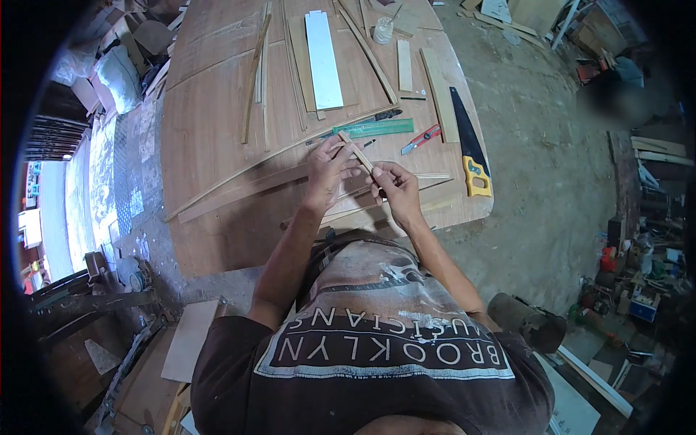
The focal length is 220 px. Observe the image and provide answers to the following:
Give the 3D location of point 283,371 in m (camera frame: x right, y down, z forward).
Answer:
(-0.071, 0.136, 0.166)

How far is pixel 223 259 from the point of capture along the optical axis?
25.68 inches

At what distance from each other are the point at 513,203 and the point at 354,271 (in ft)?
5.966

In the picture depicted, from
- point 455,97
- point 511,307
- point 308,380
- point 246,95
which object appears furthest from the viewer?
point 511,307

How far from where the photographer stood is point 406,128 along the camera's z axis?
0.650m

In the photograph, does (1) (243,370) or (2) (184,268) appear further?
(2) (184,268)

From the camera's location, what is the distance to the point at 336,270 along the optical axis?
1.124 feet

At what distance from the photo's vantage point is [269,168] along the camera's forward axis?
2.095 ft

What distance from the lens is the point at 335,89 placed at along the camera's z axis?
23.21 inches

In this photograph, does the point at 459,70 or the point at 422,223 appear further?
the point at 459,70

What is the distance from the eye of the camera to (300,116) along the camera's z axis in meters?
0.624

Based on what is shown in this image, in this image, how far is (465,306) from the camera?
38.3 centimetres

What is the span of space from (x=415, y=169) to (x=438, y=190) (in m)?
0.099

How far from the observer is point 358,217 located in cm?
65.0

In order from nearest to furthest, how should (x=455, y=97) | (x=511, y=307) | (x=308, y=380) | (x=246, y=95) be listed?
(x=308, y=380)
(x=246, y=95)
(x=455, y=97)
(x=511, y=307)

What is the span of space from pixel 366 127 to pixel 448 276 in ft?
1.606

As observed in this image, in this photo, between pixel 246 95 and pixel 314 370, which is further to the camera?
pixel 246 95

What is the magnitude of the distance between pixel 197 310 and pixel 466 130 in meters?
1.955

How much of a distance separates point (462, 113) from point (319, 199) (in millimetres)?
627

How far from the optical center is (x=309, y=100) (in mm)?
604

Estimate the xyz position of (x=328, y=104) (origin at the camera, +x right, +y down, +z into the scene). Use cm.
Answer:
(-9.7, -36.5, 59.9)

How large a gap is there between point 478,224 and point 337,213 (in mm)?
1304

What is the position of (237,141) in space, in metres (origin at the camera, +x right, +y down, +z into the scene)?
(-0.406, -0.277, 0.623)
